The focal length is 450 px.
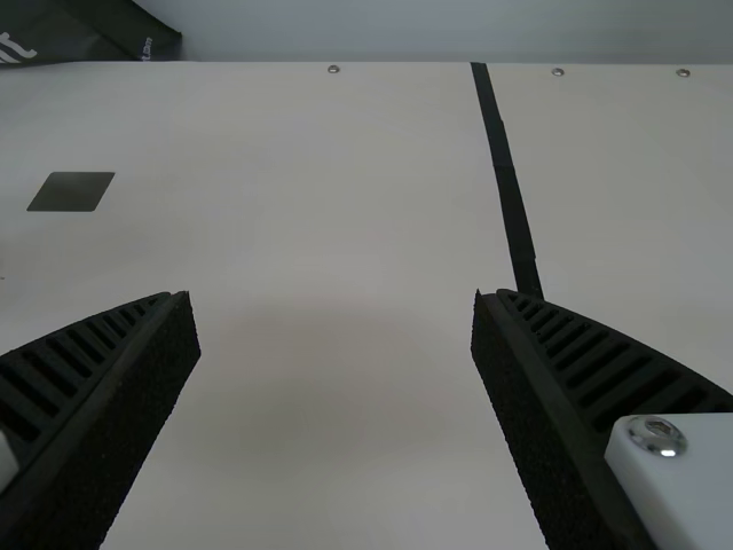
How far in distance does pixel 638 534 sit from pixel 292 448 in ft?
0.713

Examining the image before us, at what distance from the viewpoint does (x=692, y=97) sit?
49.1 centimetres

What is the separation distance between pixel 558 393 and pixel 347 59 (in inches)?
21.62

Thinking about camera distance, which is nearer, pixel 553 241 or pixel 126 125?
pixel 553 241

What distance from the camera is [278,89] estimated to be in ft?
1.556

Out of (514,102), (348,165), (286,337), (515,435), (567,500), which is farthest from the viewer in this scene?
(514,102)

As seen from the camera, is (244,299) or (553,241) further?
(553,241)

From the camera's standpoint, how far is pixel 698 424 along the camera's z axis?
0.246 feet

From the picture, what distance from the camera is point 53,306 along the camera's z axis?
0.990 feet

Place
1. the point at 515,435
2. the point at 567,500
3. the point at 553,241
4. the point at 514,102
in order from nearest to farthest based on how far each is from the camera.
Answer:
the point at 567,500 → the point at 515,435 → the point at 553,241 → the point at 514,102

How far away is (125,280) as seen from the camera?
0.318 m

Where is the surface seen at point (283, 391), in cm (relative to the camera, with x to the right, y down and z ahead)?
(-5.1, 7.2, 27.6)

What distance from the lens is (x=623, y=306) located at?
323 millimetres

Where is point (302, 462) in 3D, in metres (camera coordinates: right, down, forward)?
(-0.036, 0.106, 0.252)

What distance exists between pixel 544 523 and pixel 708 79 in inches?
24.37

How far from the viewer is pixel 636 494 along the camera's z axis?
0.222 ft

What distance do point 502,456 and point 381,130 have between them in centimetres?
30.9

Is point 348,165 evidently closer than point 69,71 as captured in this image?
Yes

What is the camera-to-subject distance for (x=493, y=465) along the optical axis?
0.257 metres

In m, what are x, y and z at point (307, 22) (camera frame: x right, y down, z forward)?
(-0.070, -0.293, 0.520)

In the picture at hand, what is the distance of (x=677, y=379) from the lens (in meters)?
0.091

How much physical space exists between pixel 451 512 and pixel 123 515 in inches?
6.82

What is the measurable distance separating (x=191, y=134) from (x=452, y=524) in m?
0.386
